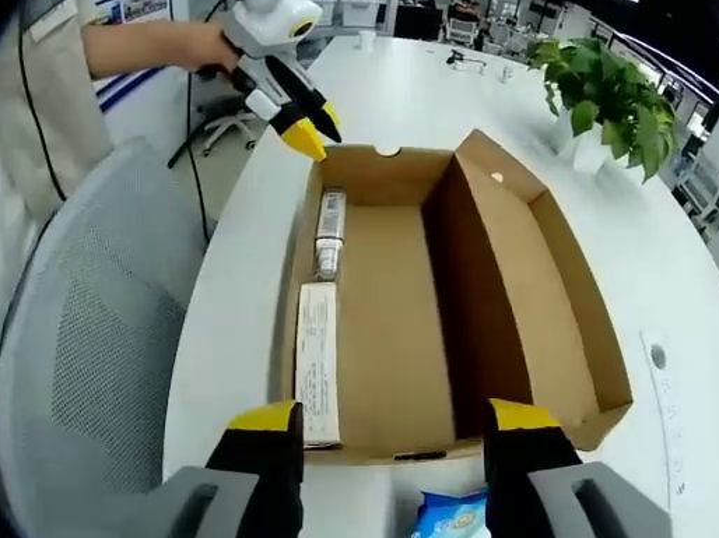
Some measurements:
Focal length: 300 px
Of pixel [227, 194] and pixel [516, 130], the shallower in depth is pixel [516, 130].
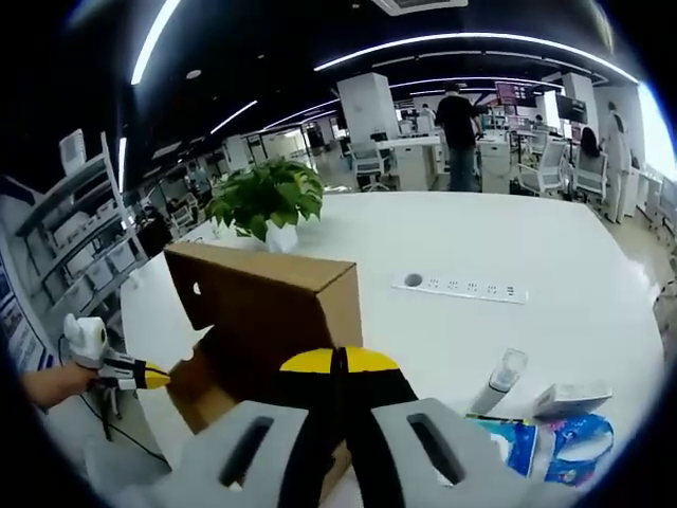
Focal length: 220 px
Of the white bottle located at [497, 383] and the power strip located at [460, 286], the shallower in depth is the white bottle.
